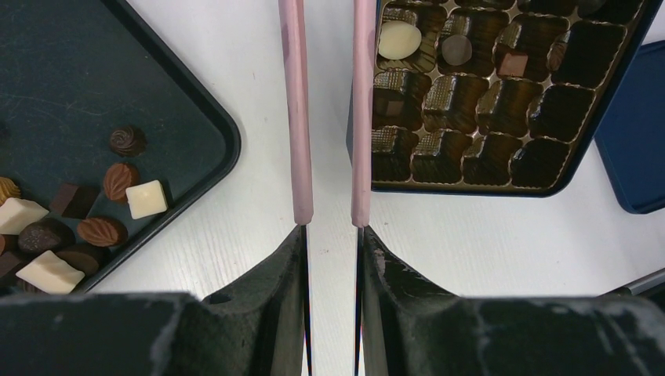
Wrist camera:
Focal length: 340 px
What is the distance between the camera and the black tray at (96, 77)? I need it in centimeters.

I'd estimate 29.9 cm.

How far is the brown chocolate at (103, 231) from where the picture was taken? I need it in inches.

About 10.8 in.

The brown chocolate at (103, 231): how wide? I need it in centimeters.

2.4 cm, roughly.

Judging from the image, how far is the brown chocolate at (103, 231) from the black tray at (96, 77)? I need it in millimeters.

Approximately 138 mm.

